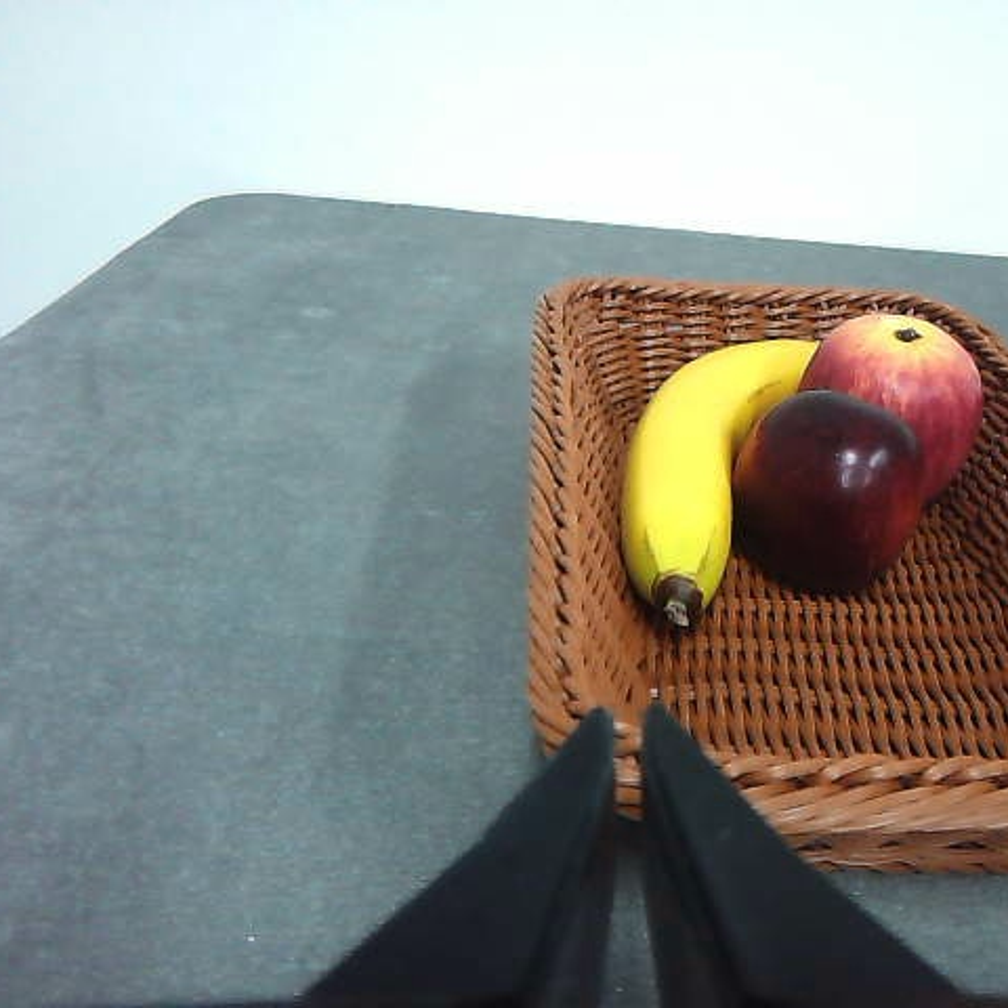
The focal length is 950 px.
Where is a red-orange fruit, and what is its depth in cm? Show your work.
Pixel: (904, 379)
Edges: (838, 327), (971, 447)
Apparent size = √((971 − 838)² + (447 − 327)²) = 179 px
Physical size ≈ 6.7 cm
Distance = focal length × physical size ÷ apparent size = 950 × 6.7 ÷ 179 = 35.6 cm
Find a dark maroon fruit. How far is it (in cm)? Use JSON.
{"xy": [828, 488], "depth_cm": 30.6}
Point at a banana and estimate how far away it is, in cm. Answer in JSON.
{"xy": [689, 463], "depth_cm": 32.1}
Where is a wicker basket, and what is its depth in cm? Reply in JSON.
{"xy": [570, 610], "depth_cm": 23.3}
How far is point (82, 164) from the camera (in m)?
0.689
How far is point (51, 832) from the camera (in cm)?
24.2
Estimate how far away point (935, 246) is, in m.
0.743
